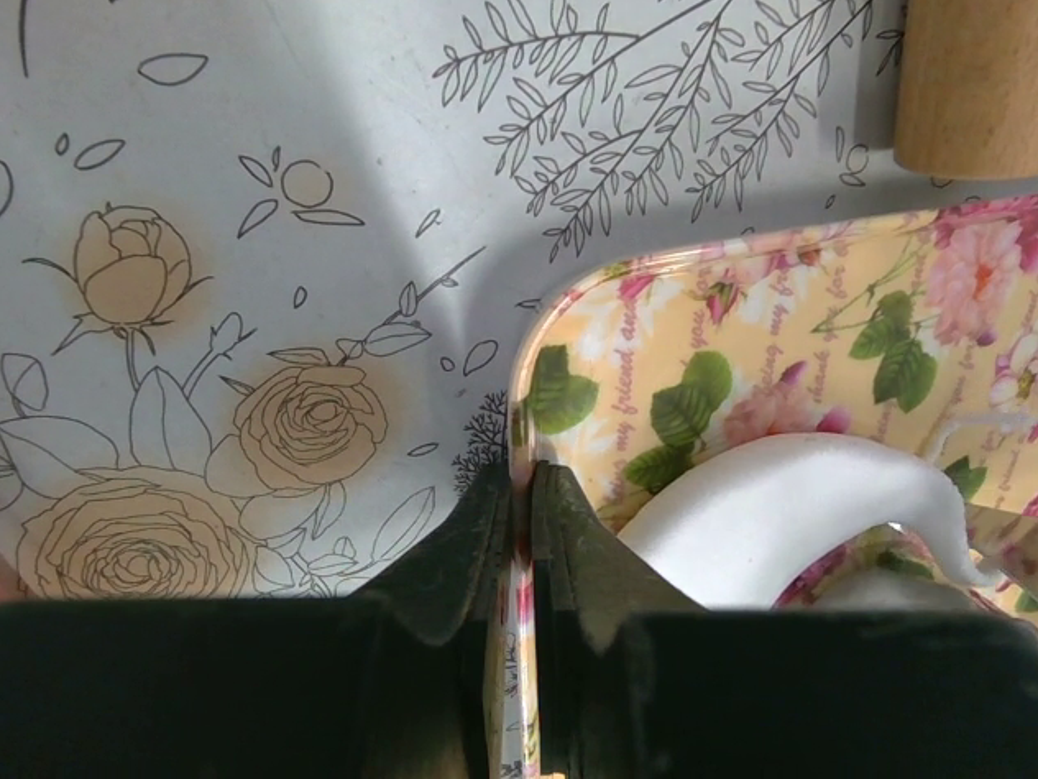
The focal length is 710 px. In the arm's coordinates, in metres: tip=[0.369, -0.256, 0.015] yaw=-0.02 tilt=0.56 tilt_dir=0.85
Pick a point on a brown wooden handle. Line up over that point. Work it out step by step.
Brown wooden handle: pixel (1002, 46)
Going straight down, the gripper lands at: (525, 476)
Error right in the image: about 0.075 m
Error up in the image: about 0.084 m
Image right, in the arm's axes = (cos(yaw), sin(yaw)) = (cos(-0.02), sin(-0.02)) = (1.000, -0.020)
Image up, in the arm's axes = (-sin(yaw), cos(yaw)) = (0.020, 1.000)
Move = error right * image right + error up * image up = 0.075 * (1.000, -0.020) + 0.084 * (0.020, 1.000) = (0.077, 0.083) m
Goal = tip + move = (0.369, -0.256) + (0.077, 0.083) = (0.446, -0.173) m
Distance to move = sqrt(0.077^2 + 0.083^2) = 0.113 m
Lined up already (within 0.02 m)? 0.113 >= 0.02, so no
